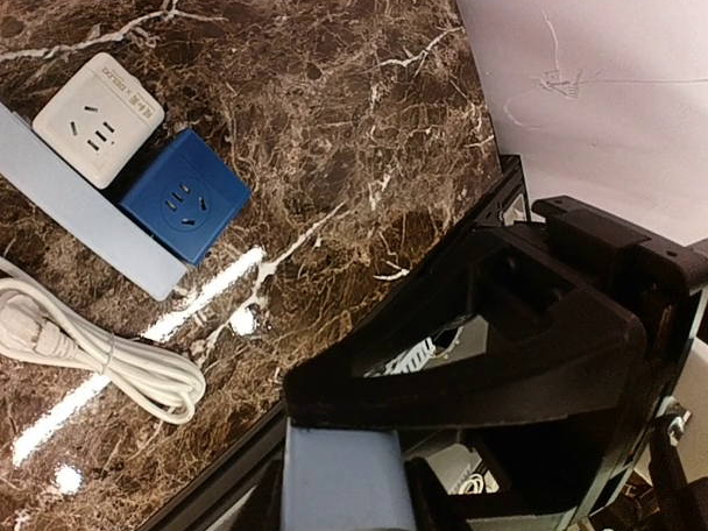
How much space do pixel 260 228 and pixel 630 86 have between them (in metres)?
0.52

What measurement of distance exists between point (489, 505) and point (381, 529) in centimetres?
2.9

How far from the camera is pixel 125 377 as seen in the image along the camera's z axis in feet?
0.76

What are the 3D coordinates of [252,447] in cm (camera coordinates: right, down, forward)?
(-9.4, 16.9, 33.7)

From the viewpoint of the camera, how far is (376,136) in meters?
0.39

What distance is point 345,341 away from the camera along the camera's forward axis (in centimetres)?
10.1

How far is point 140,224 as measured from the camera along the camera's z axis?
19.9 centimetres

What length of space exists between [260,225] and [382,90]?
0.20m

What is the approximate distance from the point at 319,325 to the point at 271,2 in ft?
0.97

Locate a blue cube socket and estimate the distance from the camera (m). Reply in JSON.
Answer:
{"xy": [185, 211], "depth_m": 0.211}

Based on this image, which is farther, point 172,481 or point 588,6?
point 588,6

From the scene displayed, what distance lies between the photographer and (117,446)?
9.74 inches

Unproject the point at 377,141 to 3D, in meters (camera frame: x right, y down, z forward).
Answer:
(0.024, -0.125, 0.391)

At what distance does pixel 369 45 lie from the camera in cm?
36.4

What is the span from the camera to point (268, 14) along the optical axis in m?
0.28

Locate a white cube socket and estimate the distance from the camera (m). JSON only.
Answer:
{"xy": [98, 118], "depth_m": 0.169}

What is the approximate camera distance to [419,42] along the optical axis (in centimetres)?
41.6

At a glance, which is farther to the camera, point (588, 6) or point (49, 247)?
point (588, 6)
